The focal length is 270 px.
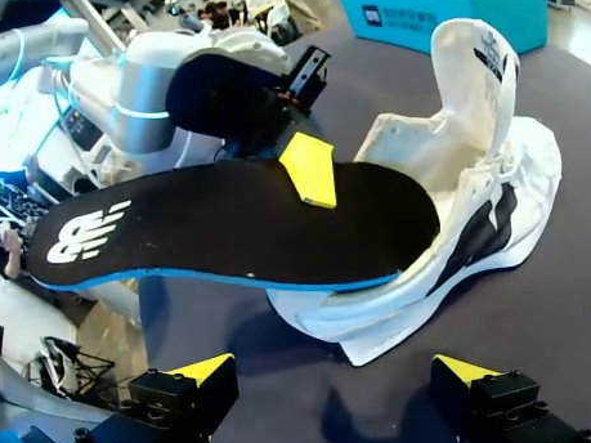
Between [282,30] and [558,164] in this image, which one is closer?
[558,164]

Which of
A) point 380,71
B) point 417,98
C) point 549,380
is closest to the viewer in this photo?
point 549,380

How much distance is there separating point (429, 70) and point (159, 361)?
58.3 cm

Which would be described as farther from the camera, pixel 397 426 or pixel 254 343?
pixel 254 343

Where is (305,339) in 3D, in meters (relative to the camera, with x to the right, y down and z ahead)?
(0.007, 0.101, 0.217)

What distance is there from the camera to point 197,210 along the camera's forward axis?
0.11 meters

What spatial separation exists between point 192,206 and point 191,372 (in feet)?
0.22

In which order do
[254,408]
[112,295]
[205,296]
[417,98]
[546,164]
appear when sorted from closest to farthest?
[546,164], [254,408], [205,296], [417,98], [112,295]

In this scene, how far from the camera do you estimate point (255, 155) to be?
19.5 cm

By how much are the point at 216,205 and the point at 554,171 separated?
25.1 cm

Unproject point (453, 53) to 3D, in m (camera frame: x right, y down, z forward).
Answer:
(0.082, -0.100, 0.112)

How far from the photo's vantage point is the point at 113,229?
10.1cm

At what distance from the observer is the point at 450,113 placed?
0.474 feet

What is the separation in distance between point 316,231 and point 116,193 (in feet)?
0.34

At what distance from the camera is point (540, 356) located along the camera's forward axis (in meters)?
0.12

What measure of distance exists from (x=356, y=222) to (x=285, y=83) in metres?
0.12

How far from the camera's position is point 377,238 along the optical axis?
127 mm

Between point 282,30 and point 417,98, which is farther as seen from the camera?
point 282,30

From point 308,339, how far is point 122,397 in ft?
6.49

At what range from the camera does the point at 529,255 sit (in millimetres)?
162

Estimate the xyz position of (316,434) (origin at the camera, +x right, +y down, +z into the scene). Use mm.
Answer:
(10, 168, 166)

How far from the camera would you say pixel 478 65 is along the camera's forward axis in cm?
10.6

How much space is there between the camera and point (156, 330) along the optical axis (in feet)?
1.02
